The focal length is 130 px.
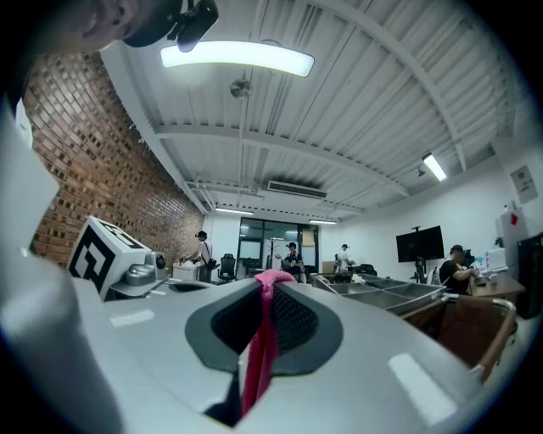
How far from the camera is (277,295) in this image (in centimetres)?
9.2

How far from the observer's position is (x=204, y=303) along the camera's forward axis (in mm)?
59

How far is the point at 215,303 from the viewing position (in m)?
0.062

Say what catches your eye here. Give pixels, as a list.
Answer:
- fabric (259, 342)

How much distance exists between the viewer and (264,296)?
0.303 feet
